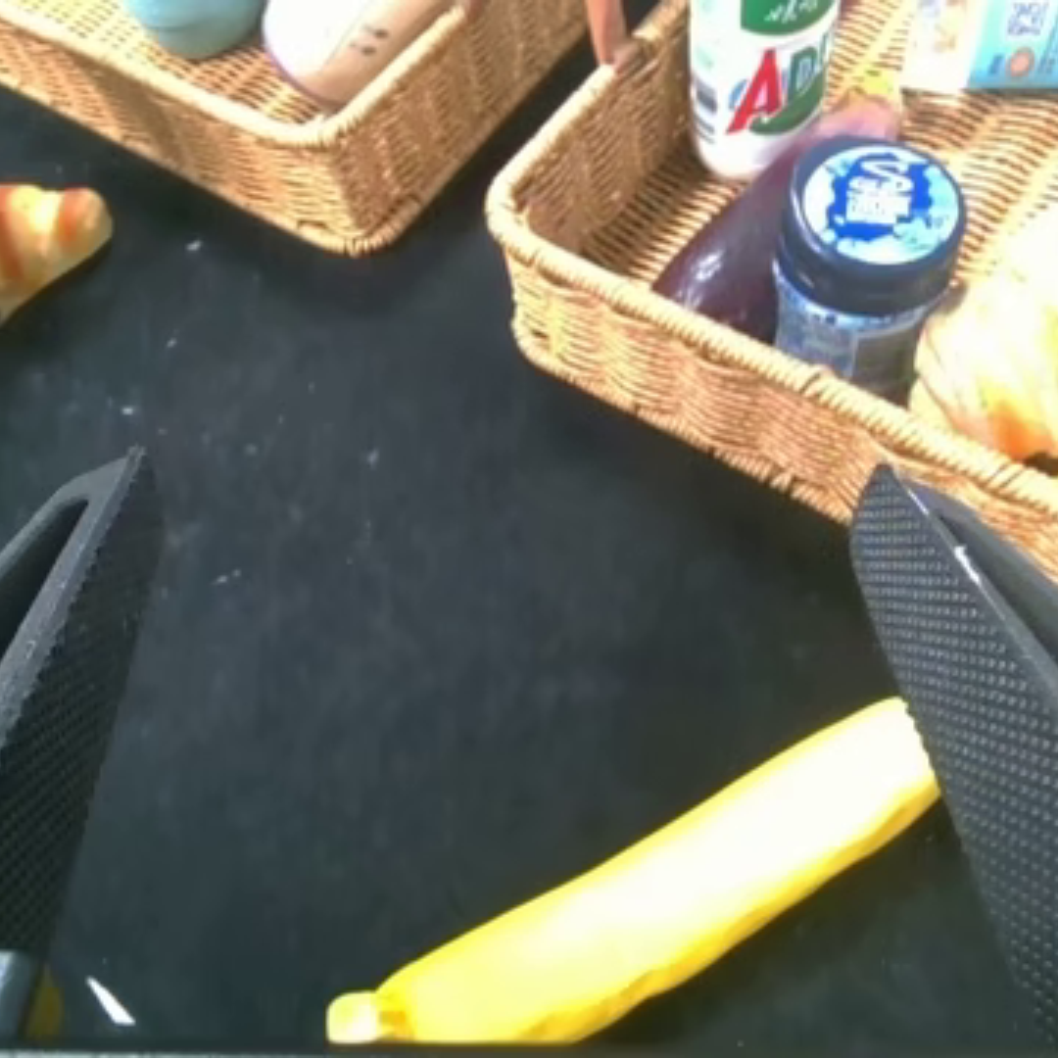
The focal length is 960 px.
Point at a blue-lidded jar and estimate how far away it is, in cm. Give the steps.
Position in the image: (874, 221)
Edges: (781, 238), (947, 286)
Size in pixels = sqrt((947 - 781)^2 + (286 - 238)^2) = 173 px
Actual size ≈ 4.7 cm
Depth = focal length * actual size / size in pixels = 960 * 4.7 / 173 = 26.1 cm
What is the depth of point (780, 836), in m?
0.257
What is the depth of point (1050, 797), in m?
0.082
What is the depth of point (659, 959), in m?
0.251
